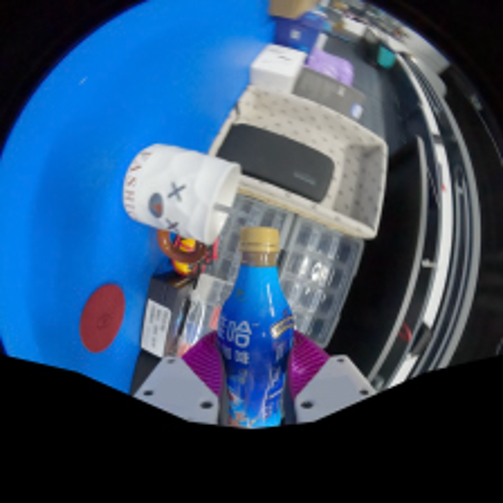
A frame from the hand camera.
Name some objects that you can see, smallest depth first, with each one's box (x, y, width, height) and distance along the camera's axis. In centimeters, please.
white paper cup: [124, 144, 116, 101]; 13.5 cm
red round coaster: [79, 285, 47, 68]; 15.6 cm
black box: [141, 272, 52, 85]; 27.4 cm

